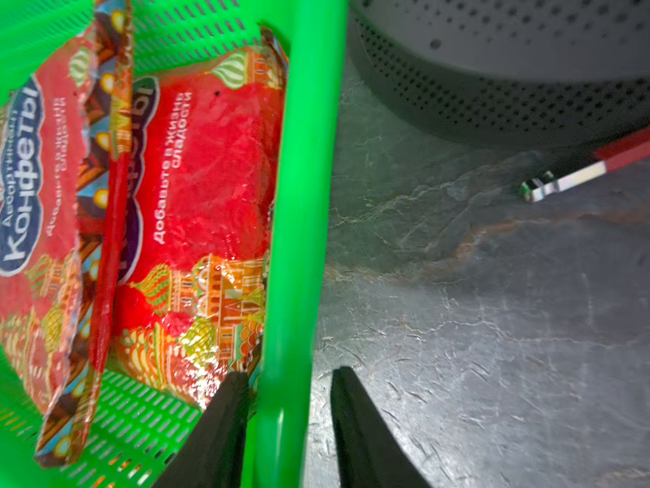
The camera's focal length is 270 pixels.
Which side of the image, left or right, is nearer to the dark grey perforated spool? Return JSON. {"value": "right"}
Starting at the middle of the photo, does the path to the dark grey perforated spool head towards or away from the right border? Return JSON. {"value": "towards"}
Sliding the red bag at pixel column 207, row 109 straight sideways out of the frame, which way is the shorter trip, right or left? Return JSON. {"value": "left"}
